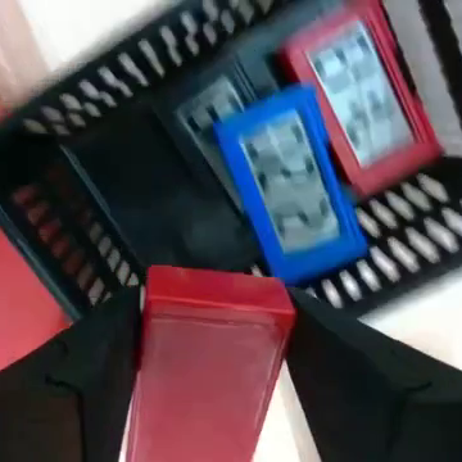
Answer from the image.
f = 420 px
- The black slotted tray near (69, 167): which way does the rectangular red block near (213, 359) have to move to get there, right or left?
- Left.
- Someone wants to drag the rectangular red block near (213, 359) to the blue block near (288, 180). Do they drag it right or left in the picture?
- Right.
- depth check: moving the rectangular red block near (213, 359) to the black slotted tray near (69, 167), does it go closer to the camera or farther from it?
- Farther.
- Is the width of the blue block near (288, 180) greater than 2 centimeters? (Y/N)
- Y.
